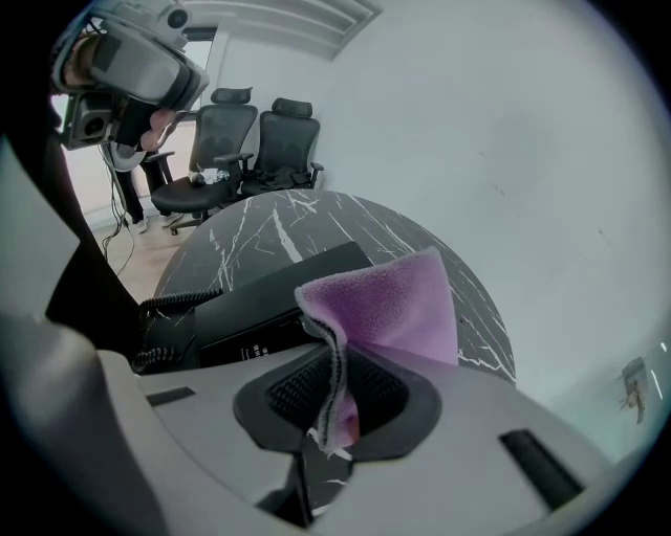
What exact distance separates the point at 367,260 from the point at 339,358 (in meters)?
0.090

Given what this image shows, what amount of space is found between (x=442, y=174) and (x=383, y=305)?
0.690m

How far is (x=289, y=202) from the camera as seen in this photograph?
0.394 meters

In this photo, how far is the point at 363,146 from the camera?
842 millimetres

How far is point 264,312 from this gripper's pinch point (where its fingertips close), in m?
0.063

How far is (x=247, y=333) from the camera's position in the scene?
0.118 metres

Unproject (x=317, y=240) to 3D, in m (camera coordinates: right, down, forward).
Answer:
(-0.045, -0.053, 0.318)

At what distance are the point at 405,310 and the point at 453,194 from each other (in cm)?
64.0

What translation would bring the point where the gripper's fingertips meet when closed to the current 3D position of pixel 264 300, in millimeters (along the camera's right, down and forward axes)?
(-60, -22, 27)

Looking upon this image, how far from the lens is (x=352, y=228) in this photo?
0.391 meters

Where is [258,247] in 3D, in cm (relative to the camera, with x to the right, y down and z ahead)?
(-13.9, -3.2, 25.5)

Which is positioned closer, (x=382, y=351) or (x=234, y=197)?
(x=382, y=351)

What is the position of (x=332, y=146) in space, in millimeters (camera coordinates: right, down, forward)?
(-49, -959, 1085)

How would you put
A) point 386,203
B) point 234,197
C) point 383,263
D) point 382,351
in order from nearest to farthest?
point 382,351 < point 383,263 < point 386,203 < point 234,197

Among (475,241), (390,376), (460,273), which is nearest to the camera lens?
(390,376)

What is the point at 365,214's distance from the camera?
1.583ft

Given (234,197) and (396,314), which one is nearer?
(396,314)

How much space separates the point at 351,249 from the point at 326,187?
1.240m

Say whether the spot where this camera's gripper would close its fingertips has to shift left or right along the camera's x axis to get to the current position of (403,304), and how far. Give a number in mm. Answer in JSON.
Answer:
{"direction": "right", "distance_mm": 51}

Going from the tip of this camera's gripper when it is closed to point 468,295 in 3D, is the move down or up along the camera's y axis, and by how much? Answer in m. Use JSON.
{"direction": "down", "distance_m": 0.028}

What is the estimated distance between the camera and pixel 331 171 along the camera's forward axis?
3.746 ft

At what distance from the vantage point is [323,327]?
0.334ft

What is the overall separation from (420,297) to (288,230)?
0.278 m

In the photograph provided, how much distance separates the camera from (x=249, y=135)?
103.5 centimetres

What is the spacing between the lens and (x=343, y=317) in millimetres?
106

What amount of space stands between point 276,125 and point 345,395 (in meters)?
1.684

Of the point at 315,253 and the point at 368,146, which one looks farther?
the point at 368,146
